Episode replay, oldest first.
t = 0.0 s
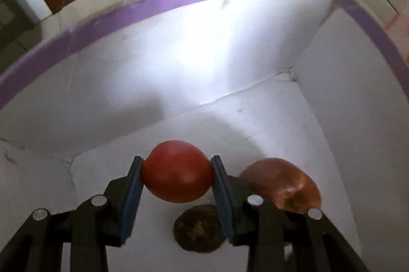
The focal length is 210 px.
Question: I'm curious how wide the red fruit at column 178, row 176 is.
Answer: 36 mm

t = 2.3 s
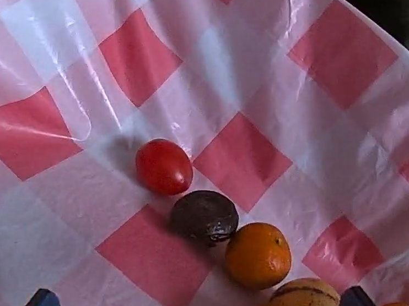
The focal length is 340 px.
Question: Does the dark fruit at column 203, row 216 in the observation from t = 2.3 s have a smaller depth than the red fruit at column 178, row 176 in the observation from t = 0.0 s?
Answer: no

